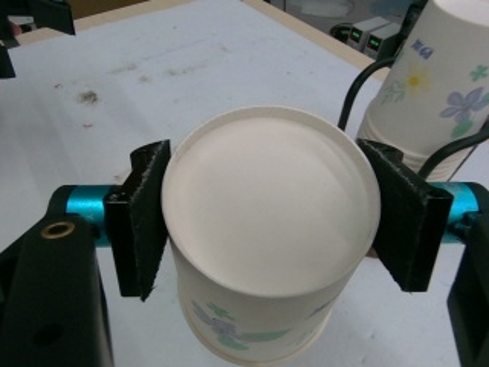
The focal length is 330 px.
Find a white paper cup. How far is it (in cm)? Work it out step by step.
Position in the image: (271, 210)
Opposite edges: (174, 251), (378, 214)
Span in pixels = √((378 - 174)² + (251 - 214)²) = 207 px
Real span ≈ 5.4 cm
Depth = focal length × real span / span in pixels = 330 × 5.4 / 207 = 8.6 cm
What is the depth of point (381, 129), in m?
0.218
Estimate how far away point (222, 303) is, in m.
0.086
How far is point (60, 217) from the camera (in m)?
0.074
